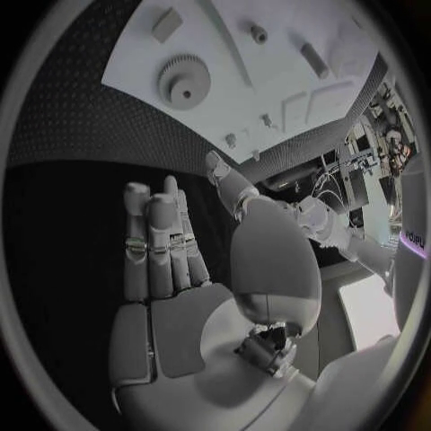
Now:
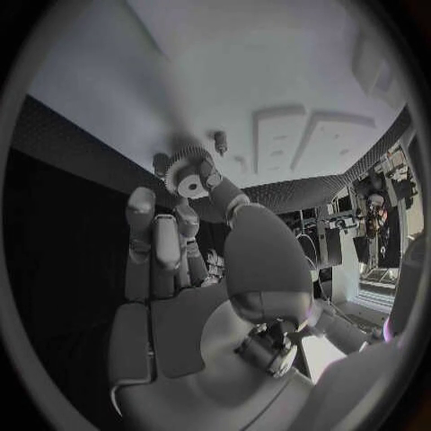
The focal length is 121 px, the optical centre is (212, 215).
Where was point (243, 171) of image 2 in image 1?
[276, 132]
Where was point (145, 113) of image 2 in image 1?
[231, 112]
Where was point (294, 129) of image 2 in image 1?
[303, 103]
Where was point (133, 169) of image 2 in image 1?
[206, 149]
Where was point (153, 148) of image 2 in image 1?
[228, 131]
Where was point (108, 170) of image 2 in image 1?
[187, 154]
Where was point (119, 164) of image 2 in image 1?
[198, 147]
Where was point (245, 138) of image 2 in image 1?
[278, 114]
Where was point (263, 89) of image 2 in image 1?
[286, 92]
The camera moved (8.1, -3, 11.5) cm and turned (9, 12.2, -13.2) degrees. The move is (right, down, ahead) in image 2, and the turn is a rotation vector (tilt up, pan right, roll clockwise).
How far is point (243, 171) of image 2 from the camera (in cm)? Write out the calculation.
Same point in image 1: (276, 132)
Lens distortion: too large to triangulate
Depth by eye ≈ 19.7 cm
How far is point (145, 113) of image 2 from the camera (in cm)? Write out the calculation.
Same point in image 1: (231, 112)
Lens distortion: too large to triangulate
Depth by eye ≈ 8.6 cm
